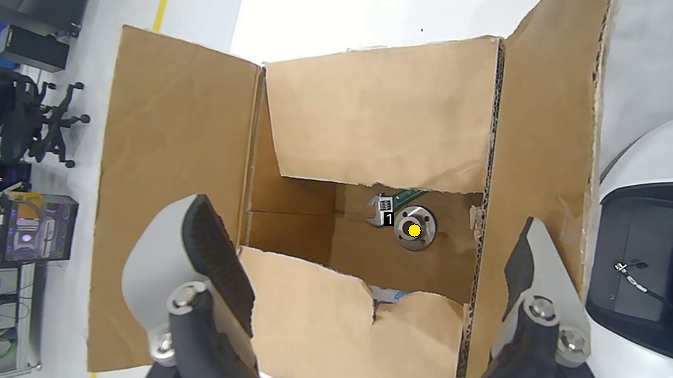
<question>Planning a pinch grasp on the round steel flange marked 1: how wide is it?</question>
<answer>0.054 meters</answer>
